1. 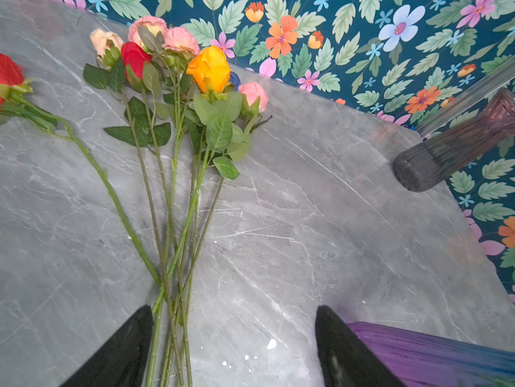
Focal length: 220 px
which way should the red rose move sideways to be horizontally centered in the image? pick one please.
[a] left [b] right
[b] right
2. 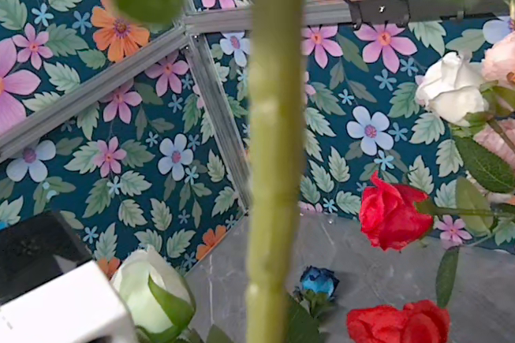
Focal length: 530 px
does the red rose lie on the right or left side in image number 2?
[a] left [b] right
[b] right
